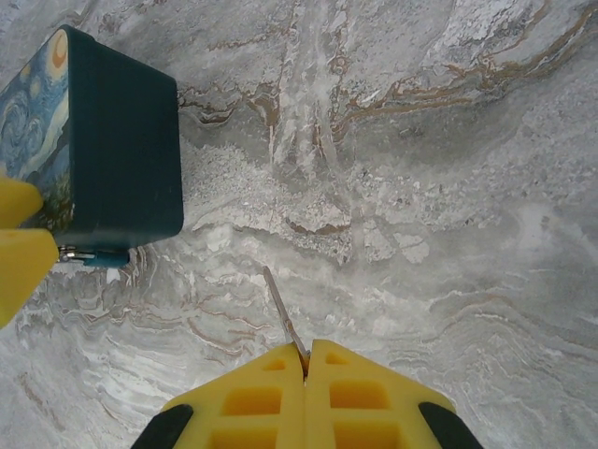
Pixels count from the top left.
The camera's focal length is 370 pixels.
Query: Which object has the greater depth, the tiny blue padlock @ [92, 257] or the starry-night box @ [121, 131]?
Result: That's the tiny blue padlock.
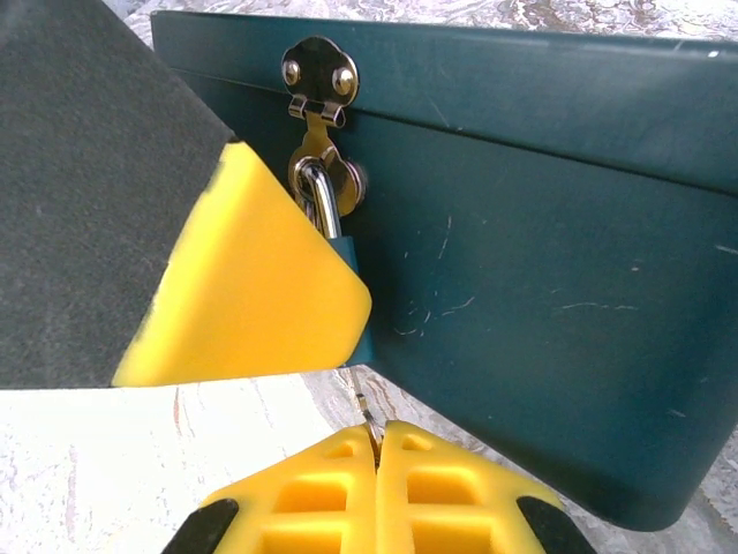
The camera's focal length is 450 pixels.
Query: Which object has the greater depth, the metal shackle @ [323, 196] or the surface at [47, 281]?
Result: That's the metal shackle @ [323, 196].
